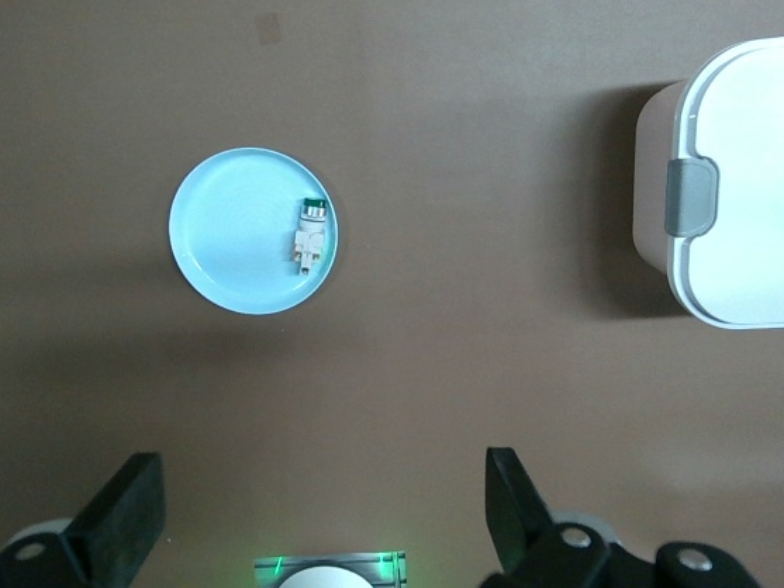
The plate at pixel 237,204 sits 60.3 cm from the camera.
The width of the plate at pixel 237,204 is 18.5 cm.
